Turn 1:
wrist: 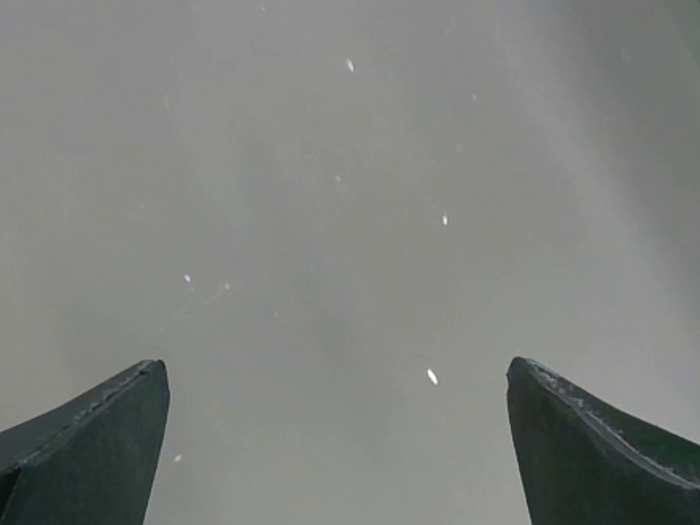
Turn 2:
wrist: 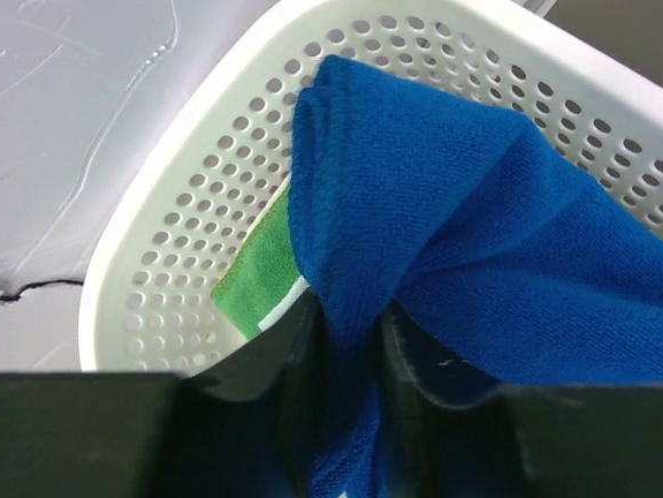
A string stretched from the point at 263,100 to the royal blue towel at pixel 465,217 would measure 11.4 cm.
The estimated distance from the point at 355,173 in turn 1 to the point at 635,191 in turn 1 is 17.8 cm.
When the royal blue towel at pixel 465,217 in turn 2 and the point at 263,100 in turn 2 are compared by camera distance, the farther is the point at 263,100 in turn 2.
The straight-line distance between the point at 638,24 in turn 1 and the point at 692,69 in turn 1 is 4.6 cm.
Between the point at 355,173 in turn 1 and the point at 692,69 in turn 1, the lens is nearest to the point at 355,173 in turn 1.
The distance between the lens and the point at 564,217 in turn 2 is 15.1 cm.
